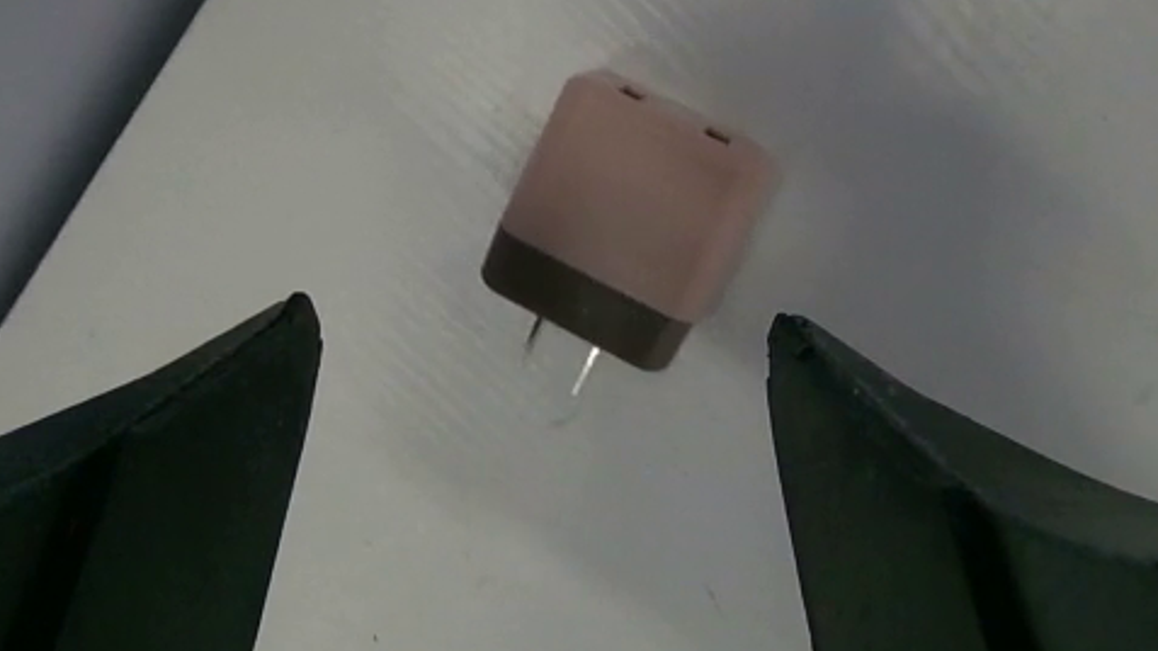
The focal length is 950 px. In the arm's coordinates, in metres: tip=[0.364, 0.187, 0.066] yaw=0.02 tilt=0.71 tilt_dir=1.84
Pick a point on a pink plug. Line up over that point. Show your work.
Pink plug: at (632, 219)
Going straight down, the gripper lands at: (580, 285)
Gap right in the image ≈ 0.009 m
Gap up in the image ≈ 0.013 m
Image right, in the arm's axes = (cos(yaw), sin(yaw)) = (cos(0.02), sin(0.02)) = (1.000, 0.020)
Image up, in the arm's axes = (-sin(yaw), cos(yaw)) = (-0.020, 1.000)
Move = gap right * image right + gap up * image up = 0.009 * (1.000, 0.020) + 0.013 * (-0.020, 1.000) = (0.009, 0.013) m
New position = tip + move = (0.364, 0.187) + (0.009, 0.013) = (0.373, 0.200) m
Distance to move = sqrt(0.009^2 + 0.013^2) = 0.016 m
Lined up already (within 0.02 m)? 0.016 < 0.02, so yes
